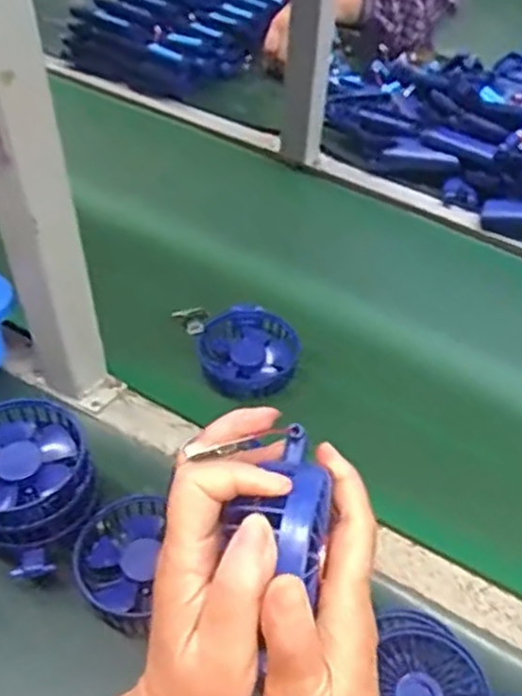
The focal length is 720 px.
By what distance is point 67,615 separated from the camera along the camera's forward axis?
506 mm

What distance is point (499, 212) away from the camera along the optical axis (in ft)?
2.649

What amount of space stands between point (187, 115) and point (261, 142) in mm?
105

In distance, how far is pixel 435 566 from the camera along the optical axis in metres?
0.514

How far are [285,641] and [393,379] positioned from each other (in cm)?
39.1

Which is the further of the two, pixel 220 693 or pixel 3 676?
pixel 3 676

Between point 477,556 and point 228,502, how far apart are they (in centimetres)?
39.2

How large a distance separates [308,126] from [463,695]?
2.154ft

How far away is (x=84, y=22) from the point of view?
103.0 centimetres

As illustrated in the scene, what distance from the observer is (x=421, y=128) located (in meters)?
0.854

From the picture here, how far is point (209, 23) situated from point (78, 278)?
0.683m

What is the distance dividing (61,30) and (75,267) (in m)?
0.580

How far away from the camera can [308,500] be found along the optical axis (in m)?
0.319

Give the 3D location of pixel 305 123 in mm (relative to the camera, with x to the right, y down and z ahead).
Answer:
(54, -267, 870)

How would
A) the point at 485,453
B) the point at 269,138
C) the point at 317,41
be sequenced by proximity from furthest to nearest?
the point at 269,138
the point at 317,41
the point at 485,453

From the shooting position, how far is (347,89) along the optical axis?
102.5 cm

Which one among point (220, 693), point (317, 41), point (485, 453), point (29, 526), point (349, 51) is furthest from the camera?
point (349, 51)

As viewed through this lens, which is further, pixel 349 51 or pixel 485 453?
pixel 349 51

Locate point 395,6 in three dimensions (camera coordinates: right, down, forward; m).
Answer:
(0.192, -0.483, 1.035)

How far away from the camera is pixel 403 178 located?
871 mm

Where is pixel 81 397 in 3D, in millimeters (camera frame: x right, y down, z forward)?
(-152, 43, 620)

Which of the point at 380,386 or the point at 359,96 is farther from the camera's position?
the point at 359,96

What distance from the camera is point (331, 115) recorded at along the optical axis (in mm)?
944
